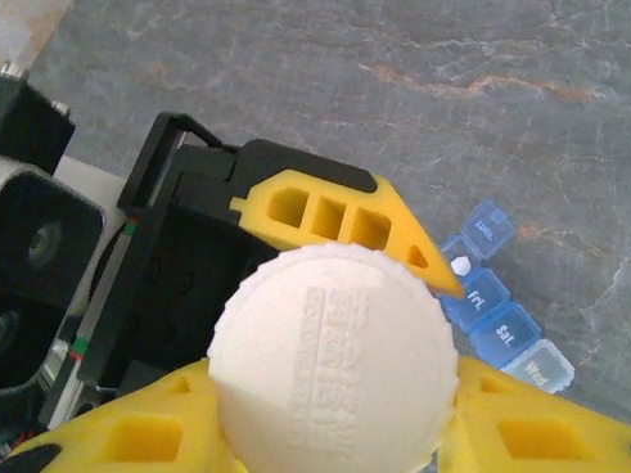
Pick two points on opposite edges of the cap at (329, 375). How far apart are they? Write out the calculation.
Real size ~ 3.7 cm
Opposite edges: (218, 407), (452, 342)
Size in the image = sqrt((452 - 218)**2 + (407 - 342)**2) = 243 px
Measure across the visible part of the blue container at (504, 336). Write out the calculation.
Real size ~ 3.0 cm
Opposite edges: (488, 315), (519, 354)
Size in the image = sqrt((519 - 488)**2 + (354 - 315)**2) = 50 px
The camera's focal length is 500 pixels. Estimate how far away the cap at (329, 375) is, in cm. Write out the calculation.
Distance = focal length * real size / size in the image = 500 * 3.7 / 243 = 7.6 cm
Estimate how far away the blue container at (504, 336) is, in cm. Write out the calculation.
Distance = focal length * real size / size in the image = 500 * 3.0 / 50 = 30.0 cm
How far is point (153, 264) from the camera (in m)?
0.139
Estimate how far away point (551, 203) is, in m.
0.339
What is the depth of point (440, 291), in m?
0.138
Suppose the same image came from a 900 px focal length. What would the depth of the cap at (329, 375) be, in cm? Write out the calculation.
Distance = focal length * real size / size in the image = 900 * 3.7 / 243 = 13.7 cm
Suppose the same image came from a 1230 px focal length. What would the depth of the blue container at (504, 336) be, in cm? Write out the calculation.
Distance = focal length * real size / size in the image = 1230 * 3.0 / 50 = 73.8 cm
